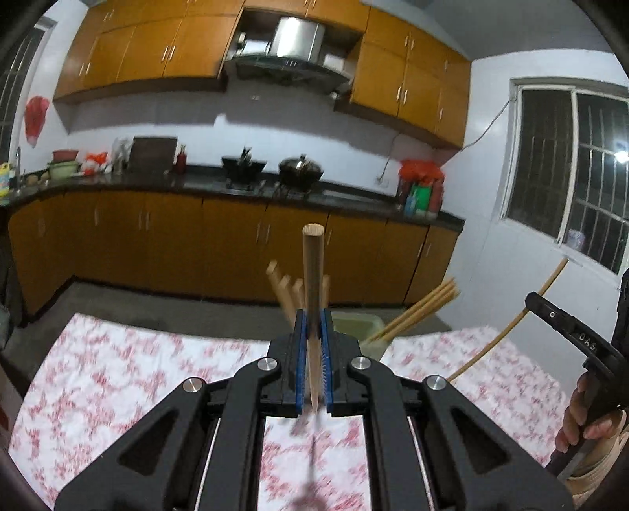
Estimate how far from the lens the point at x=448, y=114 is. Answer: Approximately 1.56m
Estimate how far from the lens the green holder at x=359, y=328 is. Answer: Approximately 0.36m
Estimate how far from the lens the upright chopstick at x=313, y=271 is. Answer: Approximately 0.10m
